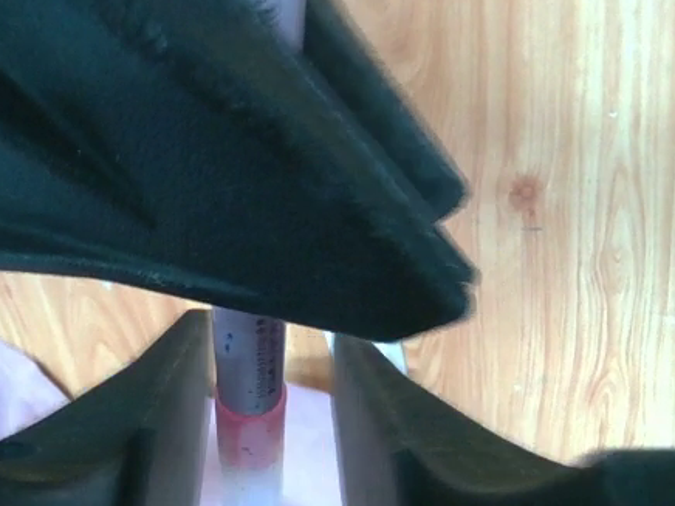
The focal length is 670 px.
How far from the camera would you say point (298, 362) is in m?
0.362

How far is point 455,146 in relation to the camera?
0.915 feet

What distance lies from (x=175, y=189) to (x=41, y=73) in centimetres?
1.8

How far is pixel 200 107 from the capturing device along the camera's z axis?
63mm

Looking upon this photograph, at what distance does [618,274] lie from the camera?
0.278 meters

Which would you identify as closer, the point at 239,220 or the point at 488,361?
the point at 239,220

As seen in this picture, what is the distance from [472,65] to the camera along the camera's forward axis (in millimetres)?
263

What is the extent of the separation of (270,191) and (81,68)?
0.072 ft

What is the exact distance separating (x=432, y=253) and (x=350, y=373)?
4.1 centimetres

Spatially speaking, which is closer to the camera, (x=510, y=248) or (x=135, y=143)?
(x=135, y=143)

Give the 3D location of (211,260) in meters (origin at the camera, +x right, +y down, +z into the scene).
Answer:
(-0.015, 0.001, 0.077)

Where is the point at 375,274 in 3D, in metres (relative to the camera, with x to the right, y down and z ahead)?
(0.004, 0.002, 0.075)

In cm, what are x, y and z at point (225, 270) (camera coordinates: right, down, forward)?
(-1.3, 0.2, 7.8)

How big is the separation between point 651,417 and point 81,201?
286 millimetres

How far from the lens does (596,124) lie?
25.6cm

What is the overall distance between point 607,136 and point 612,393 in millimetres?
114

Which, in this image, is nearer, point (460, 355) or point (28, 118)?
point (28, 118)

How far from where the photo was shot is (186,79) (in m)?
0.060

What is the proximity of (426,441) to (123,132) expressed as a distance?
0.050 metres

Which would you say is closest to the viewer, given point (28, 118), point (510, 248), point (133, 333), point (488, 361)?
point (28, 118)

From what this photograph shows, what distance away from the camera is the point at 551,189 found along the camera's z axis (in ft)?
0.894

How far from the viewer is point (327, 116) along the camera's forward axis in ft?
0.212

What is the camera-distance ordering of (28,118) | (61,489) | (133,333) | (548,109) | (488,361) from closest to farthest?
(61,489) → (28,118) → (548,109) → (488,361) → (133,333)
